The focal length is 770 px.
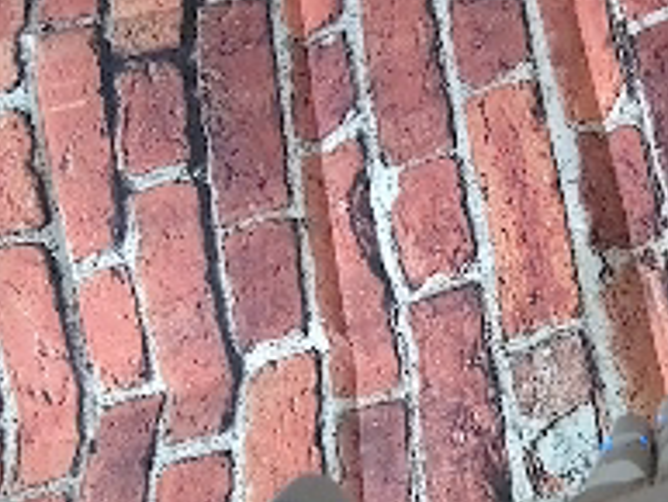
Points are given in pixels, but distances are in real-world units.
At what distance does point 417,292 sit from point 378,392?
70mm

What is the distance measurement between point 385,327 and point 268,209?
0.429 feet

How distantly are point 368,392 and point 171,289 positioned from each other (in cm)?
17.8

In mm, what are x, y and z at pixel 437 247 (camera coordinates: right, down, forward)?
(77, -2, 561)

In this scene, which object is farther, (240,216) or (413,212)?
(240,216)

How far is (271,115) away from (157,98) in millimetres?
93

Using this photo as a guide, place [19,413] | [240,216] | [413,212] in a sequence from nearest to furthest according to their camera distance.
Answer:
[413,212]
[240,216]
[19,413]

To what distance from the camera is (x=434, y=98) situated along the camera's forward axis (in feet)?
1.951

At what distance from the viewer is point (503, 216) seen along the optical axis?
0.539 meters

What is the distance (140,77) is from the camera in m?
0.701

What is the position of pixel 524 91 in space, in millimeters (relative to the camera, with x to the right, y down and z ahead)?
(140, -108, 558)

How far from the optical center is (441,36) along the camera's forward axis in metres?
0.609

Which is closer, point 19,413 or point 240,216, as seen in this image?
point 240,216

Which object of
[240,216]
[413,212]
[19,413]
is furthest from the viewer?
[19,413]

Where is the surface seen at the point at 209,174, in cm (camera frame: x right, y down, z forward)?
(-8.5, -5.2, 65.8)

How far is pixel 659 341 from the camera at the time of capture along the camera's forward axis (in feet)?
1.539

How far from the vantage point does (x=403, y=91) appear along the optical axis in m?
0.610

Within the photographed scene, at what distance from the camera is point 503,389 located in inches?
19.82

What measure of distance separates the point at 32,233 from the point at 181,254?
128 millimetres

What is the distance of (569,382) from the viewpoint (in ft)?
1.578

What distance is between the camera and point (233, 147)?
65.8 cm

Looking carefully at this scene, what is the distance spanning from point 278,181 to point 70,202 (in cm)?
16.9
